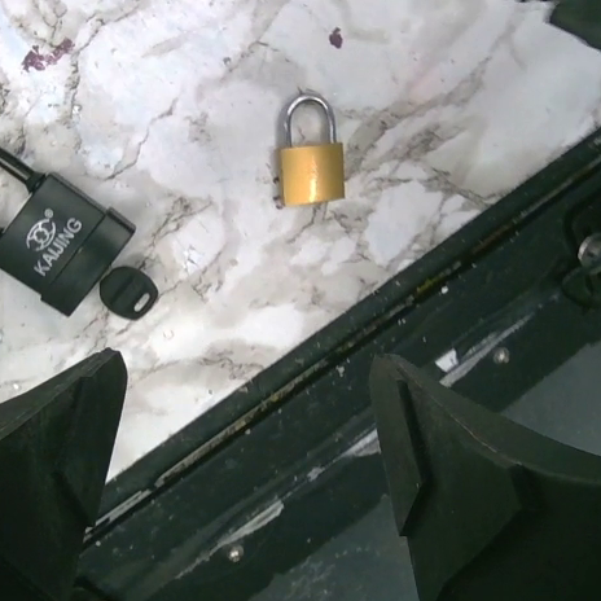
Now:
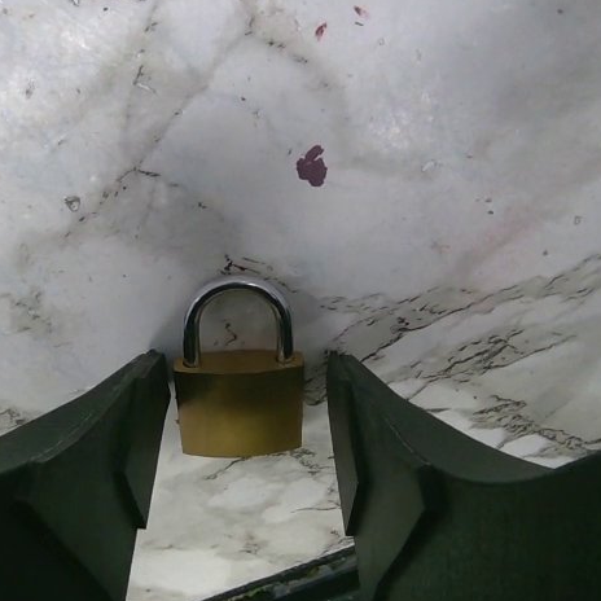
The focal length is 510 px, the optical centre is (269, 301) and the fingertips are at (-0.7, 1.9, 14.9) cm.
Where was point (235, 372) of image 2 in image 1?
[309, 147]
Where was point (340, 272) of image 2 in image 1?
[352, 95]
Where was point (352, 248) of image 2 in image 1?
[356, 81]
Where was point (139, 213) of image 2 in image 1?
[258, 65]
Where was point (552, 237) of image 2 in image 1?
[443, 71]
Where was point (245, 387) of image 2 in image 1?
[315, 154]
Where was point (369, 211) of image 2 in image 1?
[362, 61]
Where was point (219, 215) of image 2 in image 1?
[295, 65]
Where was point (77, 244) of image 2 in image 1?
[227, 85]
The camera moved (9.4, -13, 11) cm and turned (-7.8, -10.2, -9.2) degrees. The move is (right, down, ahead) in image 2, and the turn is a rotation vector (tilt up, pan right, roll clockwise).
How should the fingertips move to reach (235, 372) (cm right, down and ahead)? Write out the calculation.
In image 1: (309, 147)
Lens distortion: small
Without the rotation = (309, 147) rotated by (7.8, 10.2, 9.2) degrees = (440, 77)
Shift in y = 77 - 372 = -295 px
Pixels from centre = 77 - 301 = -224 px
Depth = (focal length * move down - pixels from centre * move ahead) / shift = (510 * (-13) - (-224) * 11) / (-295) = (-6630 - (-2464)) / (-295) = -4166 / (-295) = 14.1 cm
Right of the camera = (x - centre x) * depth / focal length = (235 - 269) * 14.1 / 510 = -0.9 cm
Down from the camera = (y - centre y) * depth / focal length = (372 - 301) * 14.1 / 510 = 2.0 cm
Offset = (right, down, depth) - fingertips = (-0.9, 2.0, 14.1) - (-0.7, 1.9, 14.9) = (-0.2, 0.1, -0.8) cm
Would the fingertips close on that exact spot? yes
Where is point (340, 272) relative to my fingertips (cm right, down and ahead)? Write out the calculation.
In image 1: (352, 95)
Lens distortion: small
Without the rotation = (352, 95) rotated by (7.8, 10.2, 9.2) degrees = (501, 21)
Shift in y = 21 - 272 = -251 px
Pixels from centre = 21 - 301 = -280 px
Depth = (focal length * move down - pixels from centre * move ahead) / shift = (510 * (-13) - (-280) * 11) / (-251) = (-6630 - (-3080)) / (-251) = -3550 / (-251) = 14.1 cm
Right of the camera = (x - centre x) * depth / focal length = (340 - 269) * 14.1 / 510 = 2.0 cm
Down from the camera = (y - centre y) * depth / focal length = (272 - 301) * 14.1 / 510 = -0.8 cm
Offset = (right, down, depth) - fingertips = (2.0, -0.8, 14.1) - (-0.7, 1.9, 14.9) = (2.7, -2.7, -0.8) cm
Would the fingertips close on that exact spot? no
